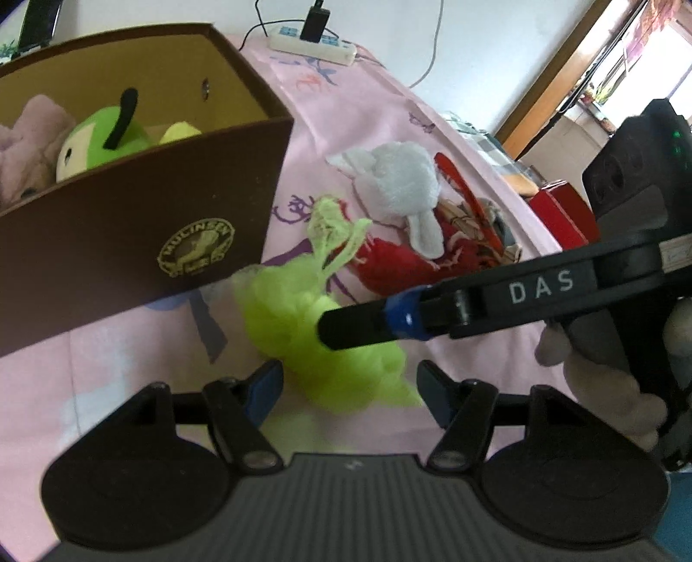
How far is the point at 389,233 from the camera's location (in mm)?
271

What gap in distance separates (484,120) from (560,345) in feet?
4.44

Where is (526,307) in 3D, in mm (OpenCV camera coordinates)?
(49, 6, 84)

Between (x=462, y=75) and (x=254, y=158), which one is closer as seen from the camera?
(x=254, y=158)

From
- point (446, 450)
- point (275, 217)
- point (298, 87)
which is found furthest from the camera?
point (298, 87)

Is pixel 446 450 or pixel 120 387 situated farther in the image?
pixel 120 387

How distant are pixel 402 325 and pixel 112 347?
15.7 centimetres

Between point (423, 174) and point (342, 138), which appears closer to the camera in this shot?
point (423, 174)

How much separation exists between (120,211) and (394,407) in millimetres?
180

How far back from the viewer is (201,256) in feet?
0.51

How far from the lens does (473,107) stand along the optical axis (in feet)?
3.46

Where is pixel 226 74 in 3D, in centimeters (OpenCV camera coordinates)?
(-8.7, -14.3, 16.9)

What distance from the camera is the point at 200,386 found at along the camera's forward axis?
153mm

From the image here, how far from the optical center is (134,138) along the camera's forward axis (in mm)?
135

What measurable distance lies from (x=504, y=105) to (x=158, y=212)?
1462 mm

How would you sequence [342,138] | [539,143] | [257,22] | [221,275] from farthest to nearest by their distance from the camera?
1. [539,143]
2. [257,22]
3. [342,138]
4. [221,275]

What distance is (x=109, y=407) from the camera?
124 millimetres

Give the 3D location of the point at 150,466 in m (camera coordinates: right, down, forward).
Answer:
(-0.041, 0.036, 0.047)

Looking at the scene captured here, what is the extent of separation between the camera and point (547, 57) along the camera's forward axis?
0.92m

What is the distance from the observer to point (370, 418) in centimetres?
18.0

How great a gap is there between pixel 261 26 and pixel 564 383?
0.74m

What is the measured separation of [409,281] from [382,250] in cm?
2.9

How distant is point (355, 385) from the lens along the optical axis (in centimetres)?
15.7
